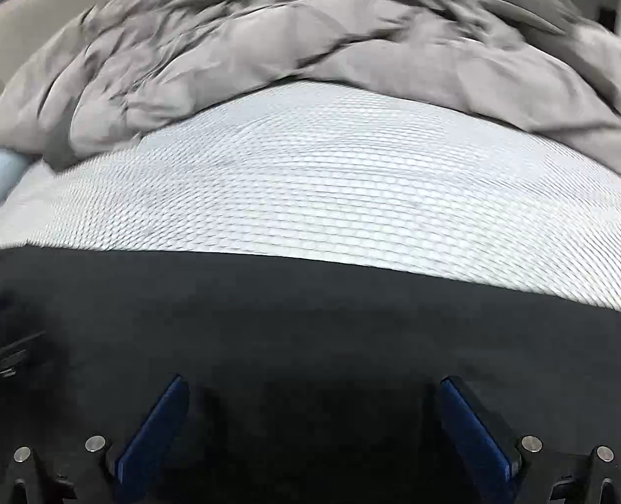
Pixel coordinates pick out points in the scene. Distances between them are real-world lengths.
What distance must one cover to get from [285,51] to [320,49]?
5.1 centimetres

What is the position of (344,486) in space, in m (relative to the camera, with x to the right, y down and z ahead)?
(0.014, 0.092, 0.094)

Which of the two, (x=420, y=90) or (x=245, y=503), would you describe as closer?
(x=245, y=503)

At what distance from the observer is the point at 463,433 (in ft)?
0.242

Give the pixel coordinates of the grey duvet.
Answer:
(349, 28)

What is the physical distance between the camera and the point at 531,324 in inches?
5.33

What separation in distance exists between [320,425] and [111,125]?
0.486m

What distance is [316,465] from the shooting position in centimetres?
10.0

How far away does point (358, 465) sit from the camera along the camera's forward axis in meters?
0.100

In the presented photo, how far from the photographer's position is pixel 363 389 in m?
0.122

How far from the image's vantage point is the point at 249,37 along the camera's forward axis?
1.211 ft

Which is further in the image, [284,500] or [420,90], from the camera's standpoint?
[420,90]

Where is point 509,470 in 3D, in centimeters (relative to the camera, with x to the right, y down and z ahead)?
(5.2, 5.3, 4.9)

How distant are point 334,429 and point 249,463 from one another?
39 millimetres

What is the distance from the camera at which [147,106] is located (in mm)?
370

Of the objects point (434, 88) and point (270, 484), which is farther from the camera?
point (434, 88)

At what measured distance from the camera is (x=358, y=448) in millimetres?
105

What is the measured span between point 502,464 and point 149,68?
58.0cm
